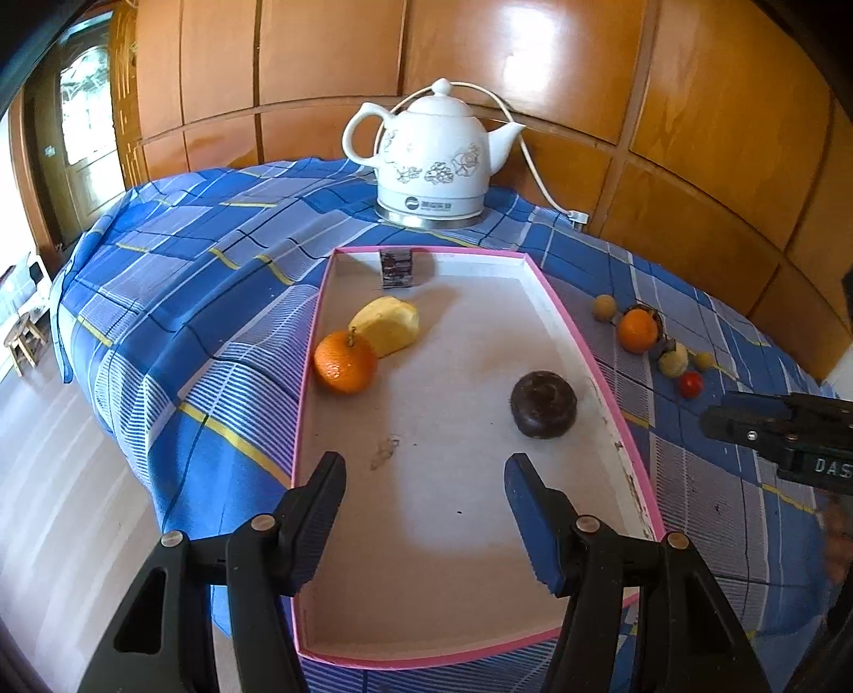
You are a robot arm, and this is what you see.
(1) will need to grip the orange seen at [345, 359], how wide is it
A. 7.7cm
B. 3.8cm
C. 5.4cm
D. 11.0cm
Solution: B
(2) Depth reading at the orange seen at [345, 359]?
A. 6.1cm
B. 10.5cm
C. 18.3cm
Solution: C
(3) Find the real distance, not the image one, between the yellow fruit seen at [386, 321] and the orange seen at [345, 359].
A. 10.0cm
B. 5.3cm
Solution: B
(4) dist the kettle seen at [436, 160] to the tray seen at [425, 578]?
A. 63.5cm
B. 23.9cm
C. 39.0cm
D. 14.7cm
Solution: C
